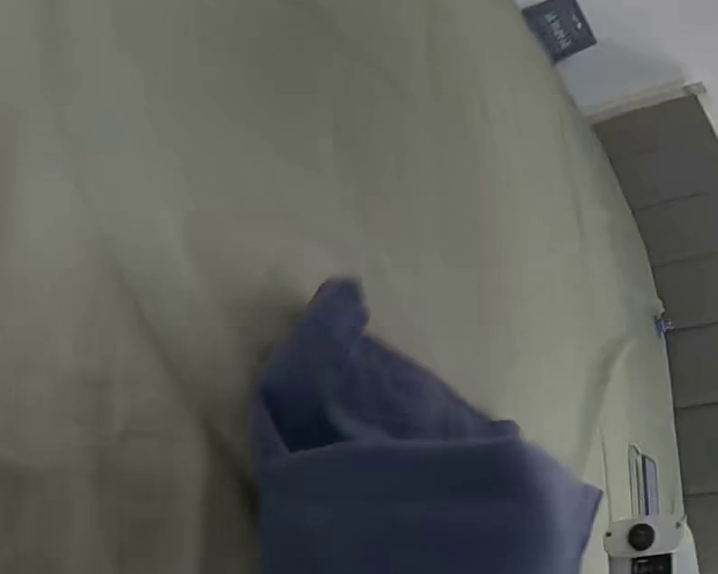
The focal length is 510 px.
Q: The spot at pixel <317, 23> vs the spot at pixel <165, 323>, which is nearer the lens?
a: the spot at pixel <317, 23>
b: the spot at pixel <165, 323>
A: b
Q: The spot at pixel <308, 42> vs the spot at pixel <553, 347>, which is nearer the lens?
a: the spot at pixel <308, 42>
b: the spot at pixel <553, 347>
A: a
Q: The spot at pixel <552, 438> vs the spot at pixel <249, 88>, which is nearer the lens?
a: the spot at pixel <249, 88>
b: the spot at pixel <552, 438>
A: a
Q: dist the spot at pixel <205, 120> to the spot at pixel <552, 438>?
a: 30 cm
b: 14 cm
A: a
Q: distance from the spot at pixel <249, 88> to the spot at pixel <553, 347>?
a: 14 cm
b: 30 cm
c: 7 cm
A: b
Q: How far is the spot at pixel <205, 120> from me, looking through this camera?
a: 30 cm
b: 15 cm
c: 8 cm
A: b
